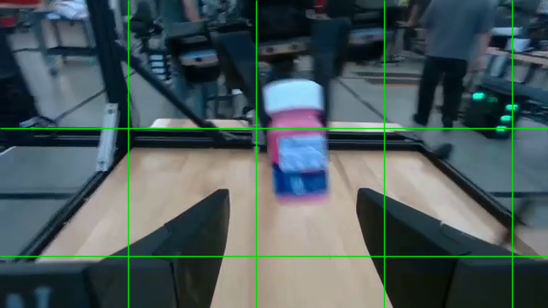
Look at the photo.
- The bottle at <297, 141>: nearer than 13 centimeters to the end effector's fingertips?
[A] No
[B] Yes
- B
